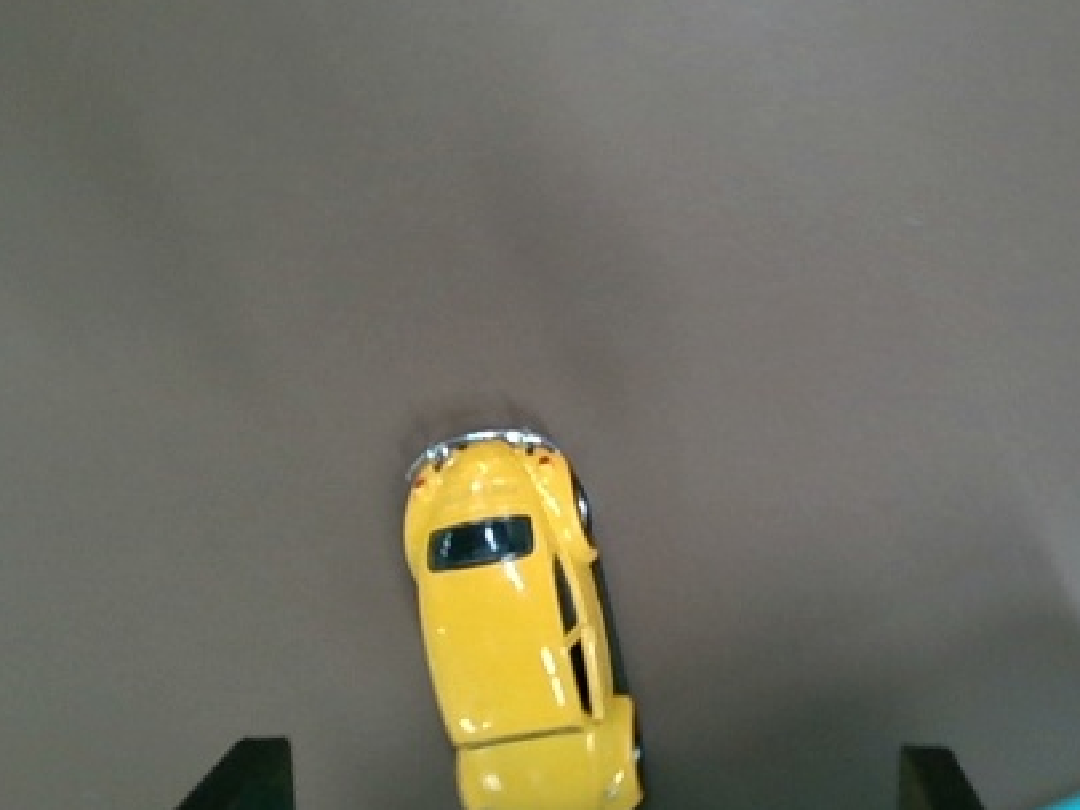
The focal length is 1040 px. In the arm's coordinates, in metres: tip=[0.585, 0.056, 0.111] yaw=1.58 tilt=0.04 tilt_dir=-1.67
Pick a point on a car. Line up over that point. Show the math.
Car: at (502, 560)
Where the gripper would land: (646, 576)
Gap right in the image: about -0.031 m
Gap up in the image: about 0.013 m
Image right, in the arm's axes = (cos(yaw), sin(yaw)) = (cos(1.58), sin(1.58)) = (-0.009, 1.000)
Image up, in the arm's axes = (-sin(yaw), cos(yaw)) = (-1.000, -0.009)
Move = gap right * image right + gap up * image up = -0.031 * (-0.009, 1.000) + 0.013 * (-1.000, -0.009) = (-0.013, -0.031) m
Target = tip + move = (0.585, 0.056) + (-0.013, -0.031) = (0.572, 0.025) m
Length of the move = sqrt((-0.013)^2 + (-0.031)^2) = 0.034 m
Already lined up (within 0.02 m)? 0.034 >= 0.02, so no
